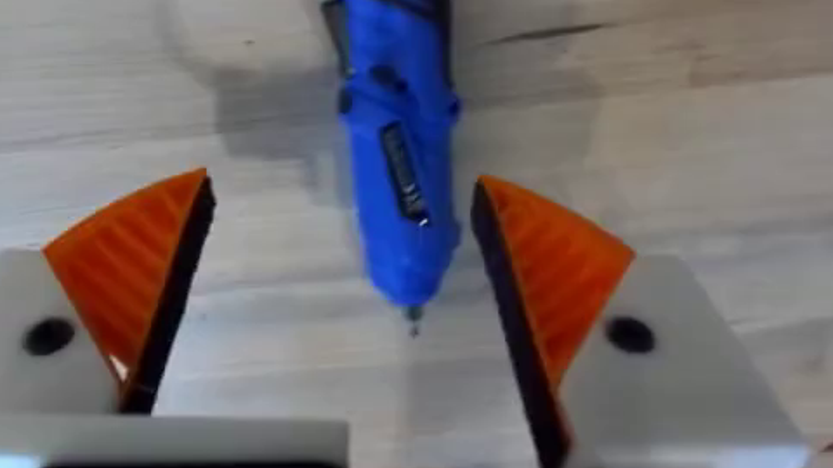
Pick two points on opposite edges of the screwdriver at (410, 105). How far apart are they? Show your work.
Actual size ≈ 5.4 cm
Edges: (338, 111), (459, 101)
Size in the image = √((459 − 338)² + (111 − 101)²) = 121 px
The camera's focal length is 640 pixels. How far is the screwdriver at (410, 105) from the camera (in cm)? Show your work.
Depth = focal length × actual size ÷ size in the image = 640 × 5.4 ÷ 121 = 28.6 cm
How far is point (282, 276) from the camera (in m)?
0.343
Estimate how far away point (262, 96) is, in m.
0.310
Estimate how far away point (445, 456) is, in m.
0.388
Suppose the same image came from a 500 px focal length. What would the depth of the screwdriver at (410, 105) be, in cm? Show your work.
Depth = focal length × actual size ÷ size in the image = 500 × 5.4 ÷ 121 = 22.3 cm
